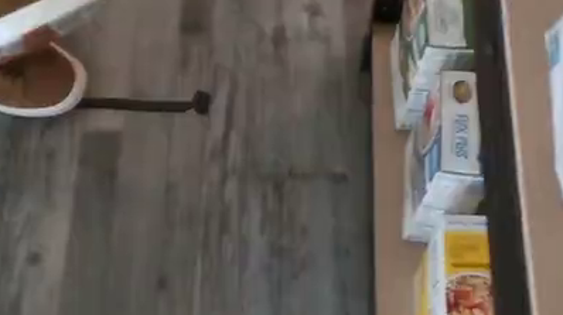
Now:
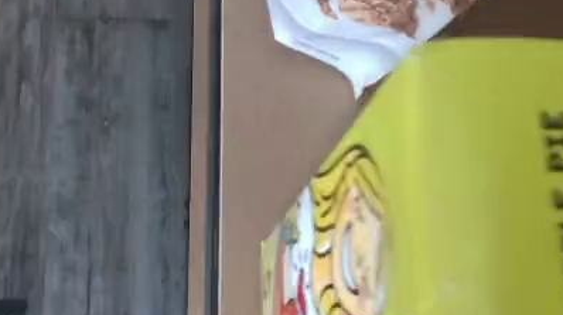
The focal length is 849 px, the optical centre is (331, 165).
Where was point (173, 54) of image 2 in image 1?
[352, 205]
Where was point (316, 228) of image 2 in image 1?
out of view
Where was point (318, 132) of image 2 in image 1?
out of view
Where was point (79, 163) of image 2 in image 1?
[273, 305]
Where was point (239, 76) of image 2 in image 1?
[542, 239]
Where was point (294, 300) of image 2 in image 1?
out of view
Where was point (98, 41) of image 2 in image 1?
[287, 195]
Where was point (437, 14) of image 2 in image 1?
out of view
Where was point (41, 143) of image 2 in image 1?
[240, 287]
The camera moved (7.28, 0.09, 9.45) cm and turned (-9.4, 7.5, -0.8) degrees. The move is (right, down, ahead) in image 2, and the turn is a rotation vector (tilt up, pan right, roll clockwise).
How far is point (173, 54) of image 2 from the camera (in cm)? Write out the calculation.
Match in image 1: (352, 205)
Lens distortion: small
Corrected for the turn = (352, 205) rotated by (9.4, -7.5, 0.8) degrees = (240, 64)
Parallax in x = 240 - 173 = 67 px
Pixels from centre = 240 - 331 = -91 px
Depth = (focal length * move right - pixels from centre * move ahead) / parallax = (849 * 7.28 - (-91) * 9.45) / 67 = (6180.72 - (-859.95)) / 67 = 7040.67 / 67 = 105.1 cm
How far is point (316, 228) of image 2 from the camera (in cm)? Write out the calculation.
Match in image 1: out of view, so can't triangulate
Depth by eye ≈ 19.1 cm
